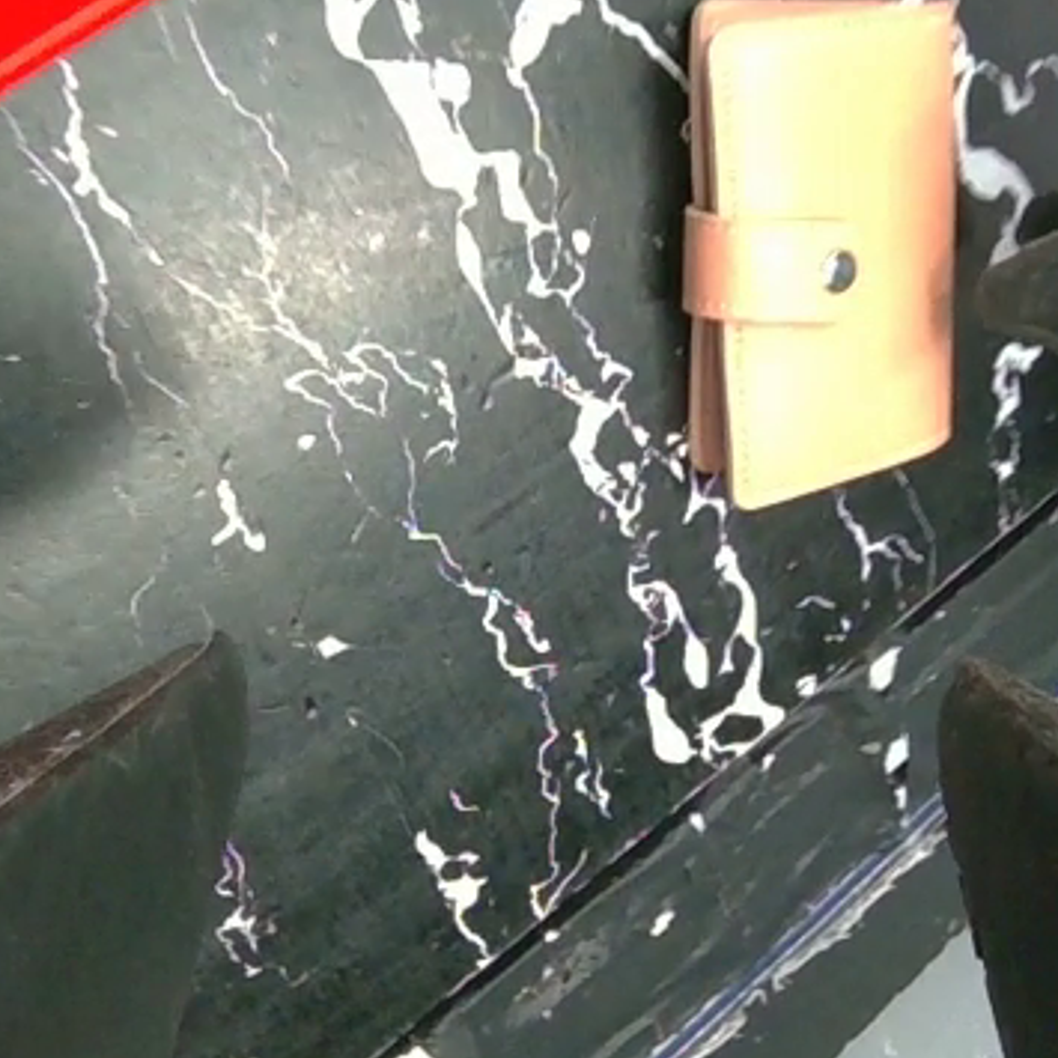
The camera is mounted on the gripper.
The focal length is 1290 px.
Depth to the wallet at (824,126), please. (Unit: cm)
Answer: 27.3
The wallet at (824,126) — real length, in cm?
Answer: 10.7
